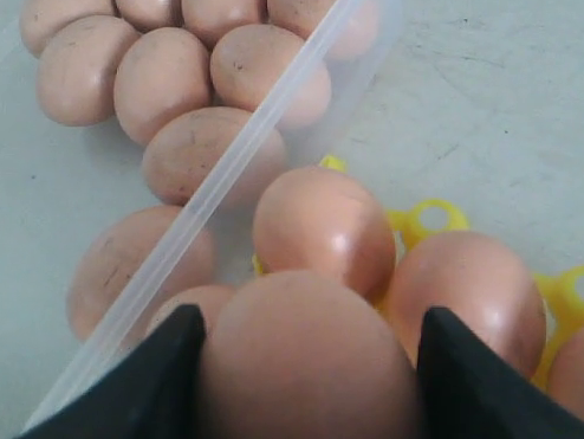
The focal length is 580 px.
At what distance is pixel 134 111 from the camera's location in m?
0.245

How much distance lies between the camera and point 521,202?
22.2cm

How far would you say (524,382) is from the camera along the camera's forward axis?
3.47 inches

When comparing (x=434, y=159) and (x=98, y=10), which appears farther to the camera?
(x=98, y=10)

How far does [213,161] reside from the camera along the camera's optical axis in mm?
211

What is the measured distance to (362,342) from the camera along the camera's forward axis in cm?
9.2

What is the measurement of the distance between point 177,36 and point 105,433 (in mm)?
213

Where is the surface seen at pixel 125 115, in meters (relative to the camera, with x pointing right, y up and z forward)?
(-0.070, 0.044, 0.248)

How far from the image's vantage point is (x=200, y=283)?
0.202 m

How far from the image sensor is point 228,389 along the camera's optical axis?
0.297 ft

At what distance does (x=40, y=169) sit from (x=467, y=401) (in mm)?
265

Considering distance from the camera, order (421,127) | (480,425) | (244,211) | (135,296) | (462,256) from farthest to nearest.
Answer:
(421,127) > (244,211) > (135,296) > (462,256) > (480,425)

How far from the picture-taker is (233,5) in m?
0.260

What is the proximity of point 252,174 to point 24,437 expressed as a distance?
13.5 cm

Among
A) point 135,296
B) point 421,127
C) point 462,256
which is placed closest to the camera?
point 462,256

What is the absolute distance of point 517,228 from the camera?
8.57 inches

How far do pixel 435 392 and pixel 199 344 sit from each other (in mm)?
44

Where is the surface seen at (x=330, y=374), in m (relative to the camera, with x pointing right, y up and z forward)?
(0.006, -0.023, 0.087)

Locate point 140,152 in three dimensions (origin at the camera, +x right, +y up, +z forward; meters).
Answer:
(-0.074, 0.033, 0.287)

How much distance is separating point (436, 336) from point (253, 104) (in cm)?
14.7

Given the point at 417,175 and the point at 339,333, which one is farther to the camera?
the point at 417,175

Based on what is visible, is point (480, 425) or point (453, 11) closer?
point (480, 425)

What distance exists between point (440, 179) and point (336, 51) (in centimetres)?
6.7
